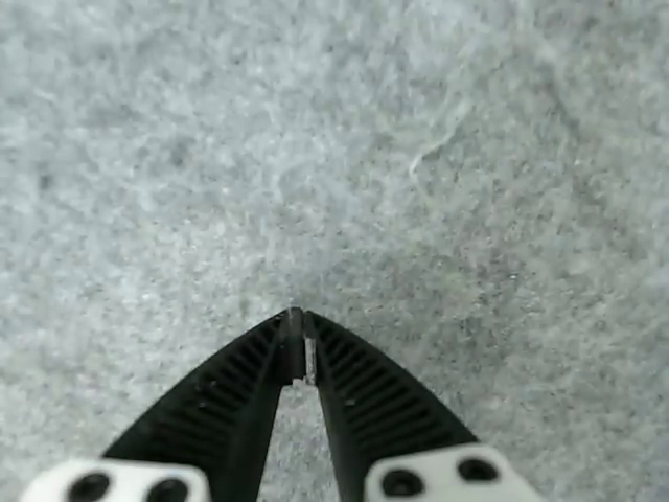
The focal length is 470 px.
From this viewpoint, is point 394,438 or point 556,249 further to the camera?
point 556,249

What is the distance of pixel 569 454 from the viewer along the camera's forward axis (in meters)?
0.14

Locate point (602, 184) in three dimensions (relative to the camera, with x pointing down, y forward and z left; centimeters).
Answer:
(-1.5, 12.1, -7.1)

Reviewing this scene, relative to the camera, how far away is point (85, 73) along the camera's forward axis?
0.347 feet

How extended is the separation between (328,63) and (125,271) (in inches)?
2.76

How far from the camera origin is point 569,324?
0.13m

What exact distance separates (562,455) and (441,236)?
0.257 feet

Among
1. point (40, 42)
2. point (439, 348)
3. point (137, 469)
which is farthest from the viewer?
point (439, 348)

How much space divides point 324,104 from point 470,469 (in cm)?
8.0

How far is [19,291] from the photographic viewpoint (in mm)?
118

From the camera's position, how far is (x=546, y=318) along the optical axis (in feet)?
0.42

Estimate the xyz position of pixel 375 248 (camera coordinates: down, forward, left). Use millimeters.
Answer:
(1, 121, -14)

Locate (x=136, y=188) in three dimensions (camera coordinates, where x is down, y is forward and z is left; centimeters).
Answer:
(-1.3, 11.3, 4.4)

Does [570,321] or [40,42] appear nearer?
[40,42]

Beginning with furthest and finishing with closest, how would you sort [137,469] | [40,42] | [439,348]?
[439,348], [40,42], [137,469]

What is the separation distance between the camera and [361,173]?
0.379 ft

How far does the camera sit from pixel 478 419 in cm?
13.6

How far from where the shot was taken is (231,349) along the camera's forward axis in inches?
4.24

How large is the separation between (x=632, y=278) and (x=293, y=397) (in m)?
0.10

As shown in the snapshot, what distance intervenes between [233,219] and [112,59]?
44 mm

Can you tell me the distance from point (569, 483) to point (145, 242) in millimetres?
141

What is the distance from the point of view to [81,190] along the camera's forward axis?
0.368 feet
